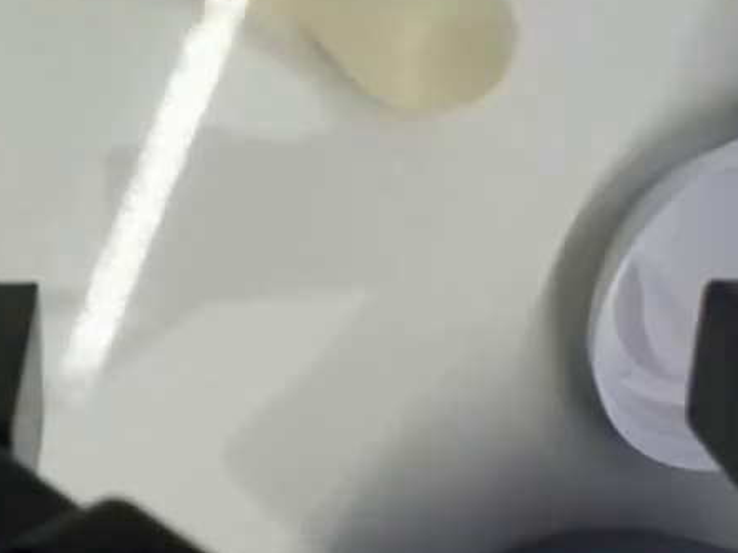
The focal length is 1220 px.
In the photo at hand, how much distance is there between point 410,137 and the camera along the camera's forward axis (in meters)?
0.296

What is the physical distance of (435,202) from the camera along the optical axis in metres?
0.306

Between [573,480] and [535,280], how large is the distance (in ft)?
0.219

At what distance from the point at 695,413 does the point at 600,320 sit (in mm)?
161

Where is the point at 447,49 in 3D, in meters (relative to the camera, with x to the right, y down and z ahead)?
(0.017, -0.052, 0.281)

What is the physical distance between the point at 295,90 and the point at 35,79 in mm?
60

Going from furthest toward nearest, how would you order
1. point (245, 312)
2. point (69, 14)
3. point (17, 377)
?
point (245, 312)
point (69, 14)
point (17, 377)

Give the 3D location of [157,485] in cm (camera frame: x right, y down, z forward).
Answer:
(-5.4, 5.3, 30.9)

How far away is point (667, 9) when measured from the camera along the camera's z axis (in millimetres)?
308

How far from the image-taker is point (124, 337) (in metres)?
0.288

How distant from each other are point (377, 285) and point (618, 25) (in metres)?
0.085

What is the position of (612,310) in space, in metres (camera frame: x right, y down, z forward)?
(0.062, 0.008, 0.339)

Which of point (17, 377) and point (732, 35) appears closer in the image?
point (17, 377)

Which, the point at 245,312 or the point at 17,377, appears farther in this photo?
the point at 245,312

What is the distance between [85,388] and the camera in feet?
0.950

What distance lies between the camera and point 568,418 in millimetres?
352

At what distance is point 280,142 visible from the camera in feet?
0.927

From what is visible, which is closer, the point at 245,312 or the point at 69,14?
the point at 69,14

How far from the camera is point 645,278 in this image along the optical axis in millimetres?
342

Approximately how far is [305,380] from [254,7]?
9.8 cm

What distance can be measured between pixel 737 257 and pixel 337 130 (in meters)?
0.124

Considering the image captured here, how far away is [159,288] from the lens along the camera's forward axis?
11.26 inches

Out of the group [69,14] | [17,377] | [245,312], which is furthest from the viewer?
[245,312]
